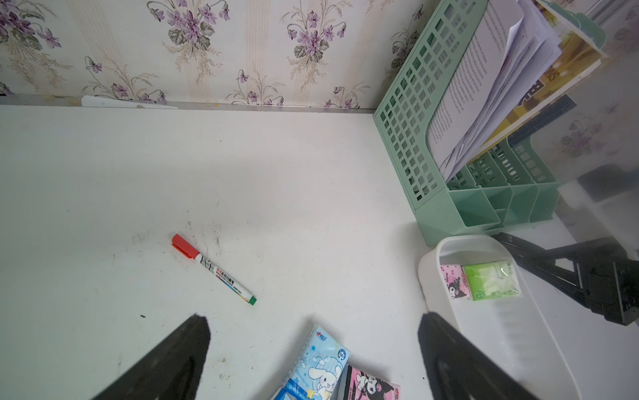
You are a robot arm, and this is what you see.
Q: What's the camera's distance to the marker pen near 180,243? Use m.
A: 0.31 metres
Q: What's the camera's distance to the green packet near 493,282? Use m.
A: 0.38 metres
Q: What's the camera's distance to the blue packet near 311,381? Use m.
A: 0.26 metres
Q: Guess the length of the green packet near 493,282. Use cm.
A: 8 centimetres
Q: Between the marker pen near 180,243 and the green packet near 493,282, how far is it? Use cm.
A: 50 centimetres
